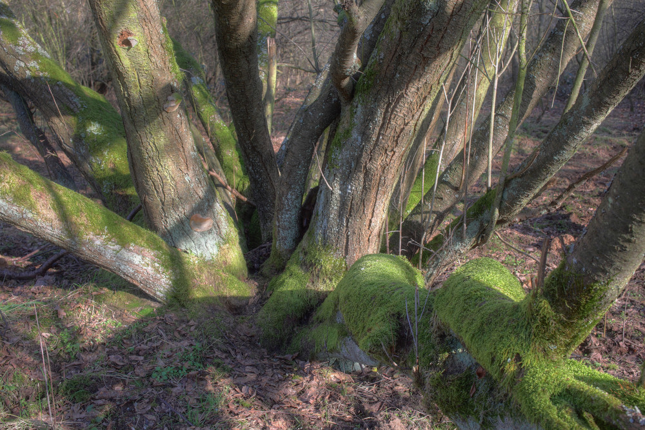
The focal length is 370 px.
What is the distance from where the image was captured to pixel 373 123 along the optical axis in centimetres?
290

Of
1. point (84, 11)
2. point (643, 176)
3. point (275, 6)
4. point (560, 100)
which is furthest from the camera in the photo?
point (560, 100)

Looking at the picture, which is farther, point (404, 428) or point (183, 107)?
point (183, 107)

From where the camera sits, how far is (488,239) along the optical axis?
3.36 m

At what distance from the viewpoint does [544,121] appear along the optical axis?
1217 centimetres

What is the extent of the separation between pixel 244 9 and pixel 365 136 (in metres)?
1.38

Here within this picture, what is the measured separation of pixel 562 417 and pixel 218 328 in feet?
9.15

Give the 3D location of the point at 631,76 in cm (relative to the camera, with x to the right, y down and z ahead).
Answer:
(189, -85, 227)

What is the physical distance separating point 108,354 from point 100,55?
1115cm

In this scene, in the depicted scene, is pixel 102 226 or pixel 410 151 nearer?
pixel 102 226

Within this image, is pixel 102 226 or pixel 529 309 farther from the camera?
pixel 102 226

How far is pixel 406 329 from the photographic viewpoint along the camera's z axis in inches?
82.9

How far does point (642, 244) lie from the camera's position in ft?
3.68

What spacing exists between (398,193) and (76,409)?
3.38 meters

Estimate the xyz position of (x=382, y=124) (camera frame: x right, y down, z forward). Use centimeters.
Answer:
(46, -70, 287)

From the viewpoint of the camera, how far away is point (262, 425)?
256 cm

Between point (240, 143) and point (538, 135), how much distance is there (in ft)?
31.2

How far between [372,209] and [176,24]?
33.4ft

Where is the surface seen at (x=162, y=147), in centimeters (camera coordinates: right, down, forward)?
(-137, -58, 319)

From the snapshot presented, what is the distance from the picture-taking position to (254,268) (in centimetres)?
451

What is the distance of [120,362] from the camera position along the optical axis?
9.39 ft

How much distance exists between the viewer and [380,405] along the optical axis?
116 inches

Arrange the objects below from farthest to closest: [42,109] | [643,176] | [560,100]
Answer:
[560,100] > [42,109] > [643,176]
